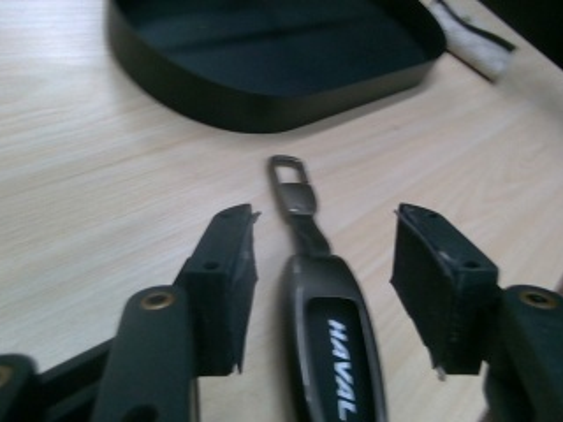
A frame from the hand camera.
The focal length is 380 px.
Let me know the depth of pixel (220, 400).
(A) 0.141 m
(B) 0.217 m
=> (A)
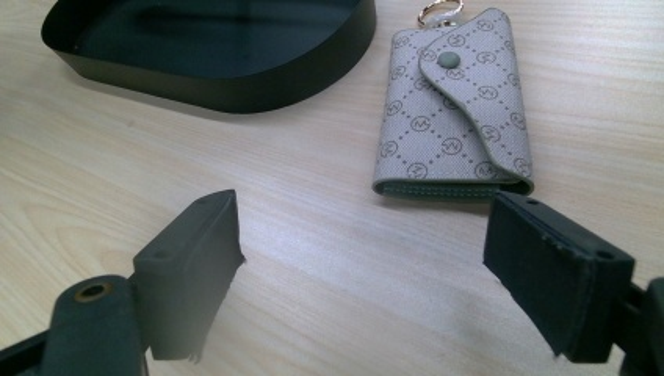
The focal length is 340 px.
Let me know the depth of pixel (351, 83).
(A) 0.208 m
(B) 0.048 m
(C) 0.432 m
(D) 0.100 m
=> (A)
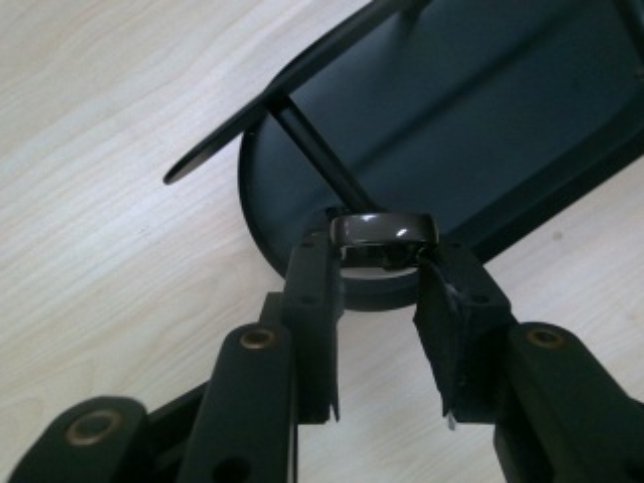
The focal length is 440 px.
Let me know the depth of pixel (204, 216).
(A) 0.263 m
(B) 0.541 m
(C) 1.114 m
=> (A)
